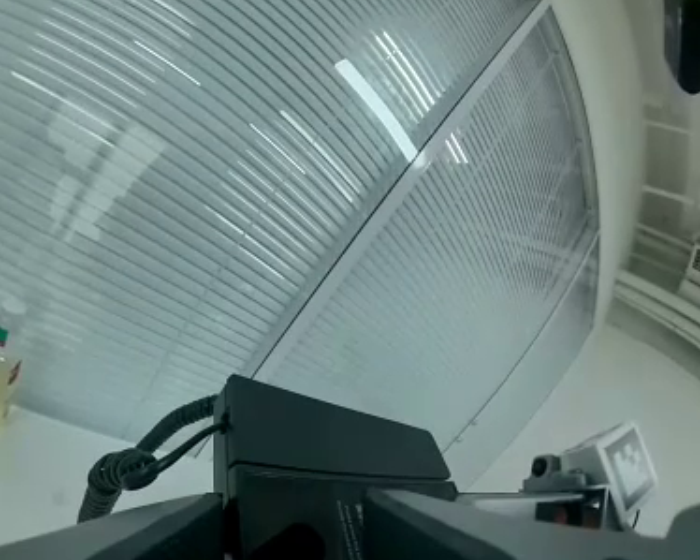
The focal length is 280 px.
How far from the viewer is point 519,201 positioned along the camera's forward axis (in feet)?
2.773

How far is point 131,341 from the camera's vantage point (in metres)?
0.377

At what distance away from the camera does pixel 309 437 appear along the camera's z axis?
4.37 inches

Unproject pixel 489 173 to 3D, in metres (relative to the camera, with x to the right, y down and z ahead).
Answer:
(0.360, -0.283, 0.736)

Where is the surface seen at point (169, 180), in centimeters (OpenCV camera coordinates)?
(-25.1, -15.9, 36.4)

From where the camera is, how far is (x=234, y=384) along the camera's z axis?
0.362ft

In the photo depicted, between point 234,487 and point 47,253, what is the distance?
1.483ft

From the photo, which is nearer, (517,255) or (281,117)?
(281,117)

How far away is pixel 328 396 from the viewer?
66.3 centimetres

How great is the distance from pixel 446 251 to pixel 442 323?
20.7 cm

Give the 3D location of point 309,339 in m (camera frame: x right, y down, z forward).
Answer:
(-0.083, 0.124, 0.582)

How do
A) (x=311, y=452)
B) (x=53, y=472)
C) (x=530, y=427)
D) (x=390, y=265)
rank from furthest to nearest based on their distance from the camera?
(x=530, y=427) → (x=390, y=265) → (x=53, y=472) → (x=311, y=452)

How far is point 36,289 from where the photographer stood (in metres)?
0.269

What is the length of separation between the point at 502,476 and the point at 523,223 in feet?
6.165

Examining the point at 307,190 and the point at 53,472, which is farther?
the point at 307,190

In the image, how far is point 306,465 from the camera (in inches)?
3.94

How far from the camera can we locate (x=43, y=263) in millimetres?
273

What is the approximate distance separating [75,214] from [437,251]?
2.351 ft

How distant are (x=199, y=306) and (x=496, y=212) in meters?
0.789

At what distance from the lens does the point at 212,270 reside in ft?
1.431

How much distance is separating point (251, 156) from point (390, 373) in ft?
2.027

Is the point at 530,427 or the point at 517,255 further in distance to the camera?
the point at 530,427

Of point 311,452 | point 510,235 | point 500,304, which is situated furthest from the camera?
point 500,304
